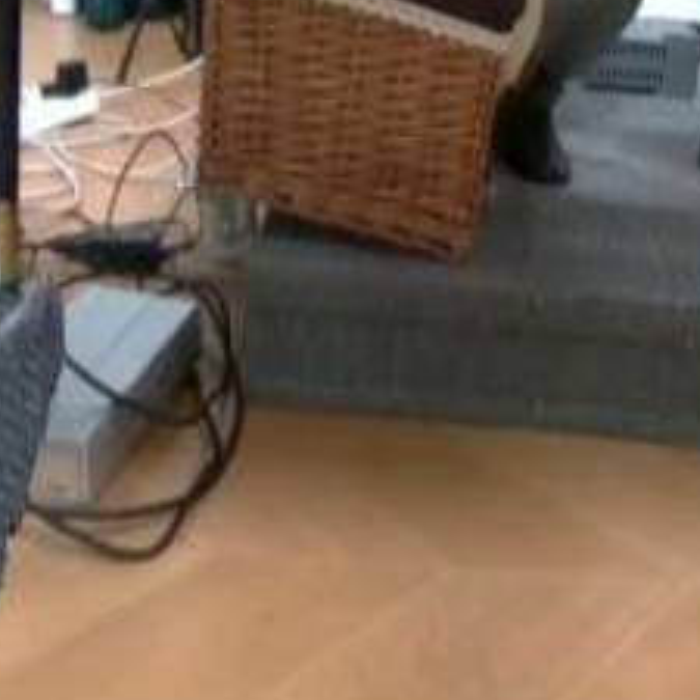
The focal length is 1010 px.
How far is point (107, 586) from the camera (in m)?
0.80
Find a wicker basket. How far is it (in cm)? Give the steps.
Position in the image: (346, 94)
Endpoints: (205, 74), (489, 144)
Size in the image = sqrt((489 - 205)**2 + (144 - 74)**2) = 292 px
Physical size ~ 28.8 cm
Depth = focal length * physical size / size in the image = 1010 * 28.8 / 292 = 99.6 cm
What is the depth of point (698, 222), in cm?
117.9
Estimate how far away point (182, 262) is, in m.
1.29
